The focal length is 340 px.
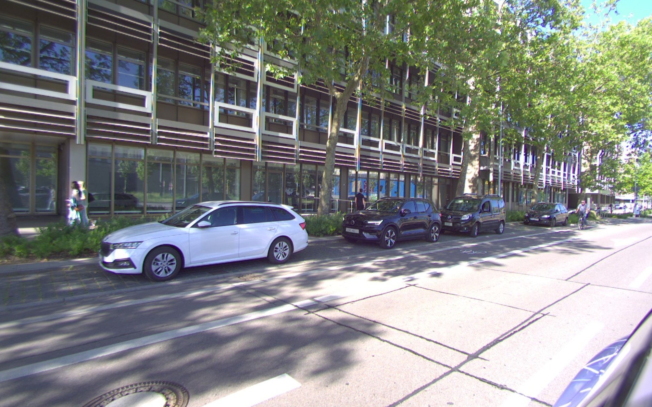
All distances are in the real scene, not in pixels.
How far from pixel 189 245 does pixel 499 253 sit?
27.7 feet

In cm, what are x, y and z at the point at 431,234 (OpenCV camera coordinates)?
(389, 110, 1255)

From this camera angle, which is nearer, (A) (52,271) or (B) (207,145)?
(A) (52,271)

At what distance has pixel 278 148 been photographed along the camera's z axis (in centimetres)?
1944

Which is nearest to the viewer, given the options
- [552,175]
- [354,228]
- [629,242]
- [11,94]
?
[354,228]

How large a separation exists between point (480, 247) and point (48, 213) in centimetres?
1790

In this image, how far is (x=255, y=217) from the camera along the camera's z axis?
7914 millimetres

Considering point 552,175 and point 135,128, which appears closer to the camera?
point 135,128

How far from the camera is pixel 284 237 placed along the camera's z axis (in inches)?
323

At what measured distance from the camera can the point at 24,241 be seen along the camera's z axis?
27.6 feet

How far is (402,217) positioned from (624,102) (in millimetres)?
19988

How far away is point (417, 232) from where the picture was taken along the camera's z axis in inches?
466

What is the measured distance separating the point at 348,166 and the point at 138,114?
13.2m

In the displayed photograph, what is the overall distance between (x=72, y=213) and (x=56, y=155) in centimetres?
625

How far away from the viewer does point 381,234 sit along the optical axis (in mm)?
10500

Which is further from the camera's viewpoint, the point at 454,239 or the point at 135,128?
the point at 135,128

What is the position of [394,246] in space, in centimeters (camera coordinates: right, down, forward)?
(222, 135, 1110)

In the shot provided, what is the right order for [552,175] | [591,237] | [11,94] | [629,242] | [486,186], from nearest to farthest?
[11,94] < [629,242] < [591,237] < [486,186] < [552,175]

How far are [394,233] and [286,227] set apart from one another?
4246 millimetres

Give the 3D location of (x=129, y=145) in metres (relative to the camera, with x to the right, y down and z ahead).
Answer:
(-8.44, -2.43, 14.50)

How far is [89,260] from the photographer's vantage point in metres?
7.41

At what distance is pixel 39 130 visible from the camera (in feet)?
37.8

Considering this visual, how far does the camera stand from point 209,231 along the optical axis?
700 centimetres
